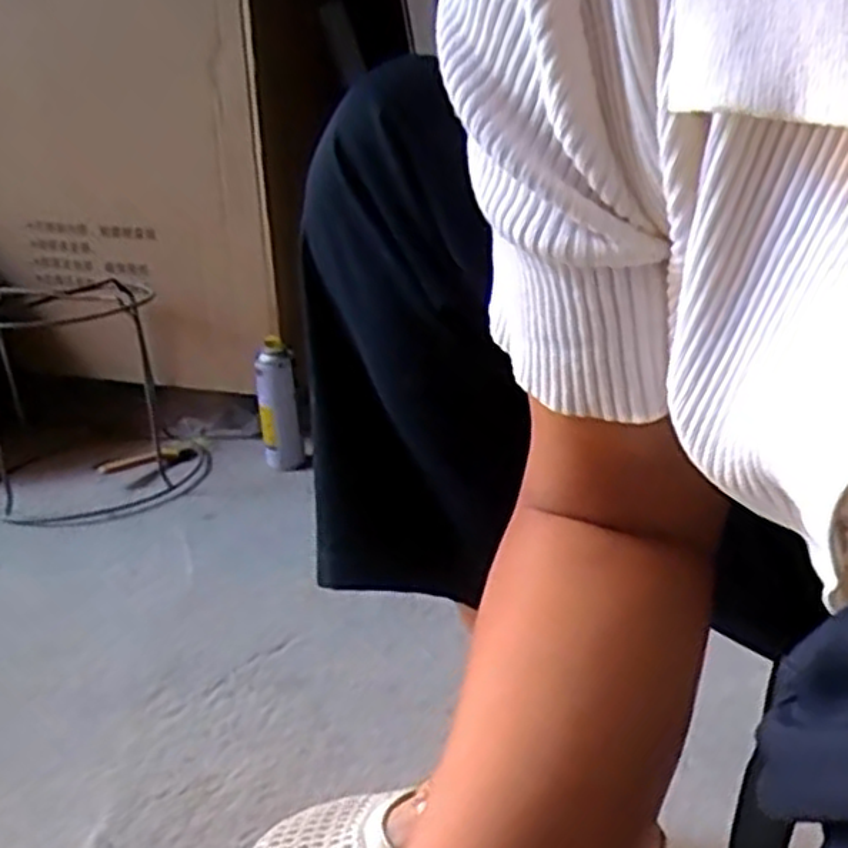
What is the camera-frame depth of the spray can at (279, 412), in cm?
118.9
